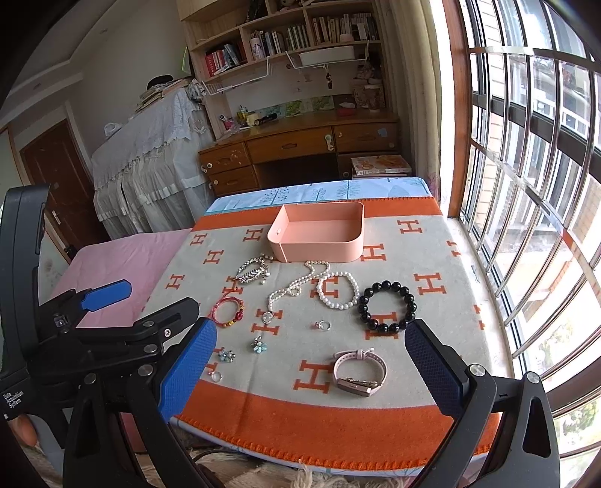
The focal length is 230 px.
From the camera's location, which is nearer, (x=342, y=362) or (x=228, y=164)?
(x=342, y=362)

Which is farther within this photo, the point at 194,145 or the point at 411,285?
the point at 194,145

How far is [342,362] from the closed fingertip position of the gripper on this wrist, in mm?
188

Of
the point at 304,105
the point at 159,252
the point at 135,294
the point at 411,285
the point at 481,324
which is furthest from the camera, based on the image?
the point at 304,105

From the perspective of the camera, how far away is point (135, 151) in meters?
1.261

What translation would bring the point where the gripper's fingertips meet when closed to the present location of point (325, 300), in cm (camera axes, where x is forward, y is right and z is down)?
(22.5, 2.4, 3.1)

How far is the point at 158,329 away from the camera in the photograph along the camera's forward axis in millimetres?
101

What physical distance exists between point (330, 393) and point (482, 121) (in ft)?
3.453

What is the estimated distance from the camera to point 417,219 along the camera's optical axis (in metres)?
0.455

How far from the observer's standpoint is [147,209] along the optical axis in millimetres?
1407

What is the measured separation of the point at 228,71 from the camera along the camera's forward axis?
107.1 cm

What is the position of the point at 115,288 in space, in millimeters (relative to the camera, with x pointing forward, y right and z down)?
(160, -186, 30)

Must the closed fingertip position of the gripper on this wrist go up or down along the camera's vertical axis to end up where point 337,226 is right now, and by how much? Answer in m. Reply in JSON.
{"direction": "up", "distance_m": 0.102}

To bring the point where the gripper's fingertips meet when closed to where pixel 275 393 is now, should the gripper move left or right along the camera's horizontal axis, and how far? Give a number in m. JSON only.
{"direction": "left", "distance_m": 0.045}

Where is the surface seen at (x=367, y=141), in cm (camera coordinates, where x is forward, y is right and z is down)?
(107.0, 30.7, -60.7)

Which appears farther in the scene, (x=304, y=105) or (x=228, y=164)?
(x=304, y=105)

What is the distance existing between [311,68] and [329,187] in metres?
1.282

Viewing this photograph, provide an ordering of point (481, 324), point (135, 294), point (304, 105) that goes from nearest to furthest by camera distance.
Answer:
point (481, 324), point (135, 294), point (304, 105)

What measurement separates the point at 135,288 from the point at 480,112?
1522 mm

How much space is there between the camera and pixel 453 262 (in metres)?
0.353

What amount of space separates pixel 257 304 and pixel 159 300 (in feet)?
0.844

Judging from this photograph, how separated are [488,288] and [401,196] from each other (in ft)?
1.730

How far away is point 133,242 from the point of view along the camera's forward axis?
3.156 ft

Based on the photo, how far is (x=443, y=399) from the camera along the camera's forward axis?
6.2 centimetres

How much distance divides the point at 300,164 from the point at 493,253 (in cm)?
117.7

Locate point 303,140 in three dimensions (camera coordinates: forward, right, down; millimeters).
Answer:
(1126, -31, -627)

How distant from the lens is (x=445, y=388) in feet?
0.207
